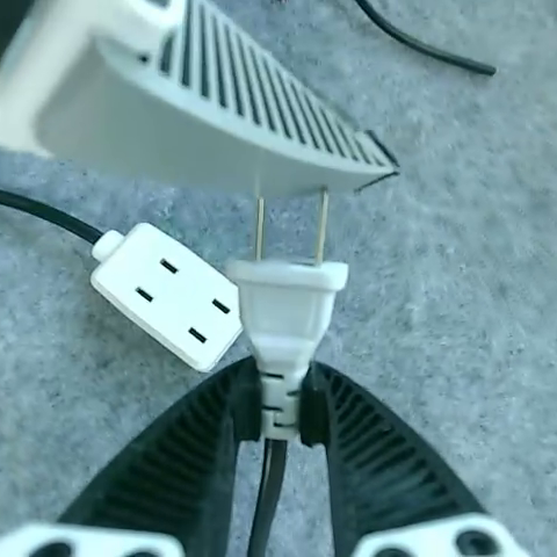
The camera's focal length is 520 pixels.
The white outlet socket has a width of 2.9 cm.
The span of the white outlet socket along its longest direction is 5.8 cm.
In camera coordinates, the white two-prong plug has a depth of 11.2 cm.
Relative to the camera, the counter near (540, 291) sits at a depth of 20.5 cm.
